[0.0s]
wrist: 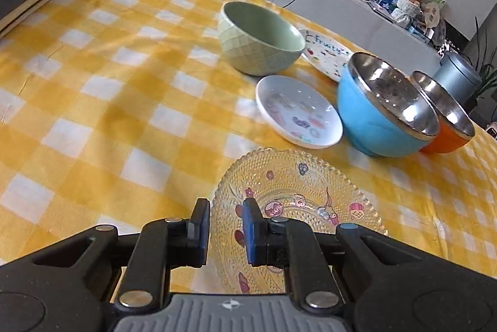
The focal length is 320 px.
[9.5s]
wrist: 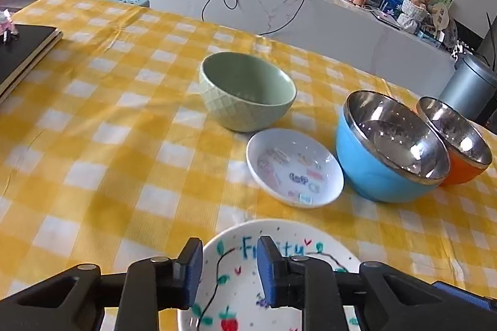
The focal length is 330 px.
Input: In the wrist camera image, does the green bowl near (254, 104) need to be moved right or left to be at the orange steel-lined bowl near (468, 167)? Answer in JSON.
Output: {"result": "right"}
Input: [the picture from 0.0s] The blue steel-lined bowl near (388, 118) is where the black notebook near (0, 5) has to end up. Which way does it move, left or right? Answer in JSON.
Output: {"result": "right"}
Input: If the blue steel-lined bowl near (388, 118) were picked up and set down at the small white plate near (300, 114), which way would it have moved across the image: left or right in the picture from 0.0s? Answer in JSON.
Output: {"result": "left"}
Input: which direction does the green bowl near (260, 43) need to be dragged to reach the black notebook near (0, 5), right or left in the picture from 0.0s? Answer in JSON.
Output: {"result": "left"}
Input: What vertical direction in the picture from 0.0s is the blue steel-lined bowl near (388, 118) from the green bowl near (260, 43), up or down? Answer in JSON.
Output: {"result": "down"}
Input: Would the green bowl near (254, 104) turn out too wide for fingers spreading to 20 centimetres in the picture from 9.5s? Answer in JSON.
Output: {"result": false}
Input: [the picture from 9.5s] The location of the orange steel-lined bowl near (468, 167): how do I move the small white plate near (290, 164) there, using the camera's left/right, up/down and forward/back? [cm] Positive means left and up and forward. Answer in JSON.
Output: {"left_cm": -22.0, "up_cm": -0.2, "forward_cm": -0.2}
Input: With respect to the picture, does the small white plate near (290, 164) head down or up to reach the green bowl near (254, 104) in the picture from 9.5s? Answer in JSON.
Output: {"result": "up"}
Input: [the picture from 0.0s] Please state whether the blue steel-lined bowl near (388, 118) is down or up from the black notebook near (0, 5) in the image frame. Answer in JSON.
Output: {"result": "down"}
